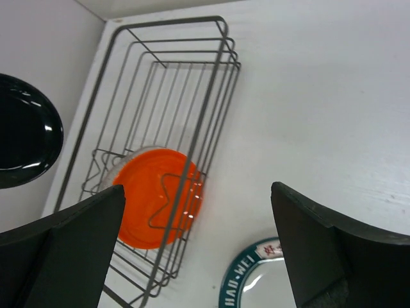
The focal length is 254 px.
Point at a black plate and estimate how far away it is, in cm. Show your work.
Location: (25, 131)
Endpoints: (31, 85), (31, 180)
Size in pixels = 180 - 85 = 95 px
Real size ≈ 13.0 cm
Distance from the camera = focal length * real size / size in pixels = 254 * 13.0 / 95 = 34.8 cm
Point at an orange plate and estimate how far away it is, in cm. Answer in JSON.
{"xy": [156, 205], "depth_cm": 36.9}
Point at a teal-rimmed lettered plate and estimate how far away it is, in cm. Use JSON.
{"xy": [256, 276], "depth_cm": 34.9}
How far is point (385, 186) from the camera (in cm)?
29.8
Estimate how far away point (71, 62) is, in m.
0.694
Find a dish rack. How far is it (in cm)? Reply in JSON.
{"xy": [218, 96], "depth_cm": 44.7}
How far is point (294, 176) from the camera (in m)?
0.354
